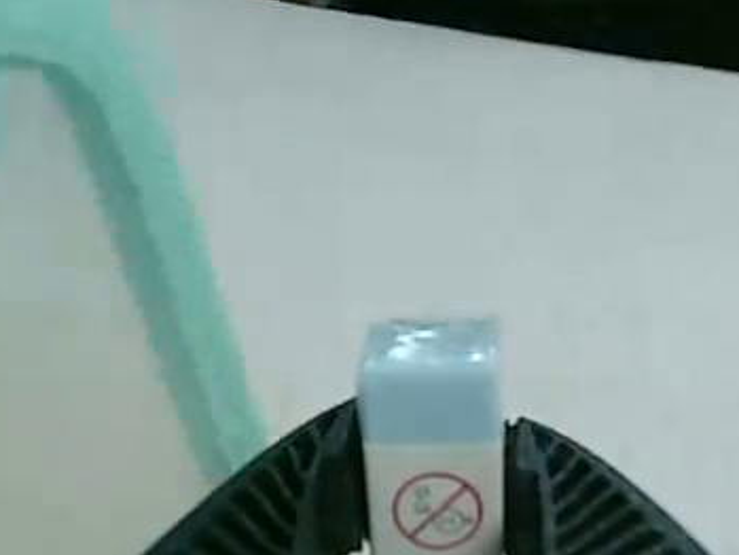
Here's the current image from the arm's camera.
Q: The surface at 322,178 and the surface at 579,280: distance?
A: 5 in.
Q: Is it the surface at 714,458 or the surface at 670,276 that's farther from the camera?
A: The surface at 670,276.
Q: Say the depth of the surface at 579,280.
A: 14 in.
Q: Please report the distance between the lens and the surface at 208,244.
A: 16 in.
